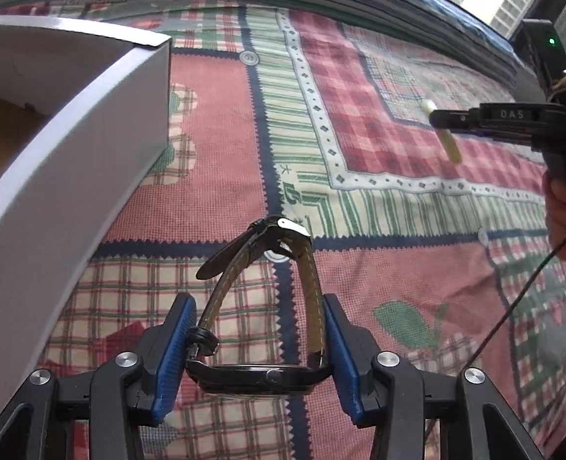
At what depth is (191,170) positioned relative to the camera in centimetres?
22.9

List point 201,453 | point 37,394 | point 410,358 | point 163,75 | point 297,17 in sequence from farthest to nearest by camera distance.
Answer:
point 297,17 → point 410,358 → point 163,75 → point 201,453 → point 37,394

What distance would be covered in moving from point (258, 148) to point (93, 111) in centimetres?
16.0

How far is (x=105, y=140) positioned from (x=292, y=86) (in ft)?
0.80

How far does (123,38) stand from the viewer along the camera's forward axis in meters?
0.14

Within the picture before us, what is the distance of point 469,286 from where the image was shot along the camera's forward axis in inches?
10.10

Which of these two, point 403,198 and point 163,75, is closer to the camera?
point 163,75

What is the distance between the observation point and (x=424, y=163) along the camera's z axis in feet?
1.05

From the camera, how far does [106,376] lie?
61 millimetres

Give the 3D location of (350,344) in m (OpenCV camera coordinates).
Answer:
(0.020, 0.033, 0.083)

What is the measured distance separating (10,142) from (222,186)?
0.21 meters

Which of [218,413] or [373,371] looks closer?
[373,371]

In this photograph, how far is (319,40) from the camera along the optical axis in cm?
37.9

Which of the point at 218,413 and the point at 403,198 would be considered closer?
the point at 218,413

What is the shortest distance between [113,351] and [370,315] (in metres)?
0.18

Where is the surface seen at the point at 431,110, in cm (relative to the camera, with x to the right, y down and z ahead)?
(15.9, -12.4, 27.7)

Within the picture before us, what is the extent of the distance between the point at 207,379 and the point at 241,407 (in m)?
0.10

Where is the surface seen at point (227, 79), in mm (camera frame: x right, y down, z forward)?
(-57, -162, 294)

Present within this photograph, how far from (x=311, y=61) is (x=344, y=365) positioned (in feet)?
1.25

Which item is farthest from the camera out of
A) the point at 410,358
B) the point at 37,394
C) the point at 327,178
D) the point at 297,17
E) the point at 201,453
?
the point at 297,17

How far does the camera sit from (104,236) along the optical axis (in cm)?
18.3

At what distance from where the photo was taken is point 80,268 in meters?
0.16

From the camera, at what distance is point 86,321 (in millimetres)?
153
